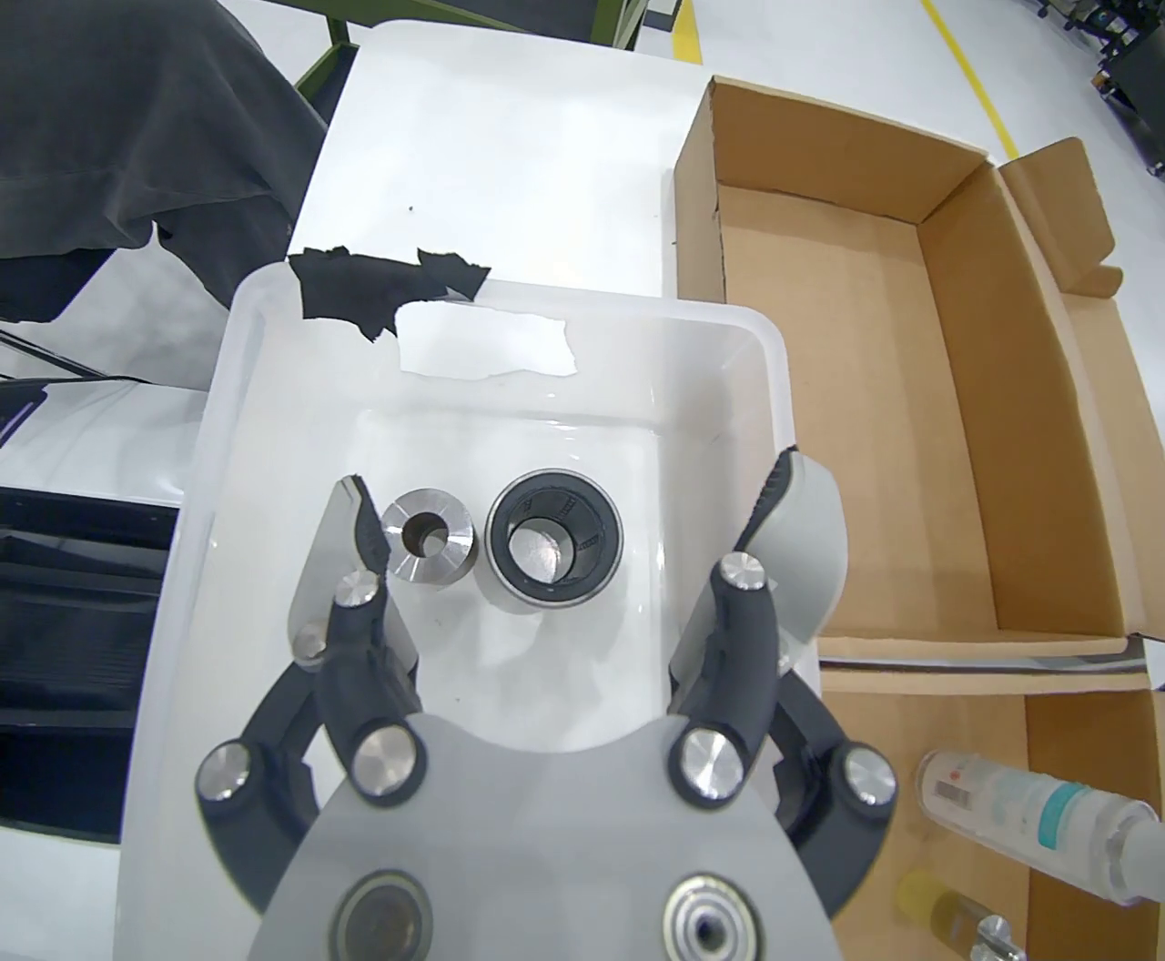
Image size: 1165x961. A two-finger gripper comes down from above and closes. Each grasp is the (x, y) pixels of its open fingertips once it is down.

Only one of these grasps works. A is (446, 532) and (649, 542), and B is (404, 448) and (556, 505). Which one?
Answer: A

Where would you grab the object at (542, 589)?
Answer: [[479, 495], [622, 592]]

